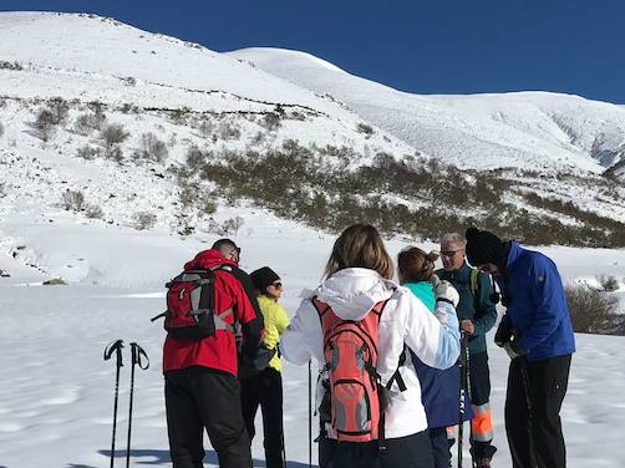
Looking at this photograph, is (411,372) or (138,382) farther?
(138,382)

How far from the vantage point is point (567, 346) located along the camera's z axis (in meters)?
4.55

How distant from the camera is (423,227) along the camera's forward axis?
125 feet

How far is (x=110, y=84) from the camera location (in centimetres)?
5420

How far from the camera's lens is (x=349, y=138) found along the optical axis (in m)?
53.3

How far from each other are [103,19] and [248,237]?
195 ft

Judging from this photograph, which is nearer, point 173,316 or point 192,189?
point 173,316

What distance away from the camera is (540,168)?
70.2 m

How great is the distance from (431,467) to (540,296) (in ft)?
6.46

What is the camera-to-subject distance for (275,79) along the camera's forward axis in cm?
7473

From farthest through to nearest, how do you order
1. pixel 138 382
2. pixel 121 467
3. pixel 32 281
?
pixel 32 281 → pixel 138 382 → pixel 121 467

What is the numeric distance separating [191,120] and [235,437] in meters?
45.3

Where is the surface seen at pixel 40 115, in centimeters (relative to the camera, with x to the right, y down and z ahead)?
(-1659, -724, 4141)

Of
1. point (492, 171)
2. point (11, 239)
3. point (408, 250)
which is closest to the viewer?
point (408, 250)

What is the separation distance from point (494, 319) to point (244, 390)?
200 centimetres

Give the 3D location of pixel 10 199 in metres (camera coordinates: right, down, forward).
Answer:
(-13.66, -1.54, 30.64)

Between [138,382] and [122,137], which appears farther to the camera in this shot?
[122,137]

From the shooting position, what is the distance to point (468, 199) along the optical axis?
4537cm

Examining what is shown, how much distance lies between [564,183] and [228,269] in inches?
2464

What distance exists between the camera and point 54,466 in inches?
250

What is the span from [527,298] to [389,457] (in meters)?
2.11

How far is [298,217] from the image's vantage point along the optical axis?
117 ft

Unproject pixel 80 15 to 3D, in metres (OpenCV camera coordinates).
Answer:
(-27.54, -25.91, 80.76)
